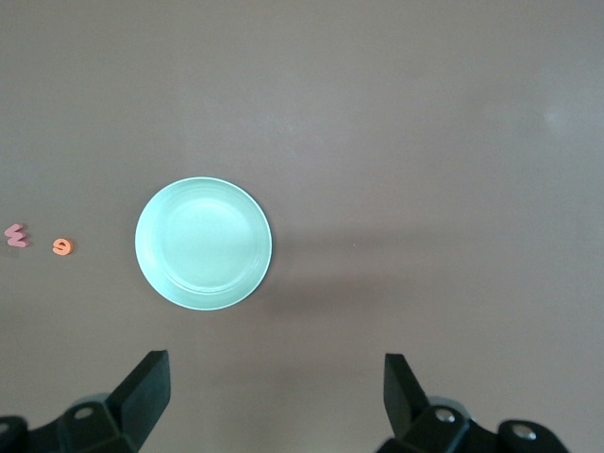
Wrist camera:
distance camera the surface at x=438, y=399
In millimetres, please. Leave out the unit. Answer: 600
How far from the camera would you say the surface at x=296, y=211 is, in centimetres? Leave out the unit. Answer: 55.4
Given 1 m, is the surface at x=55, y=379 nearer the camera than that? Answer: yes
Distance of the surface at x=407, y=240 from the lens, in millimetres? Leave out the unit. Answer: 565
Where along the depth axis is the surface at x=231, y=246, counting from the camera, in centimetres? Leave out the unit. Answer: 55.5
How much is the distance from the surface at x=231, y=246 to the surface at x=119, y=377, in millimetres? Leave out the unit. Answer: 287
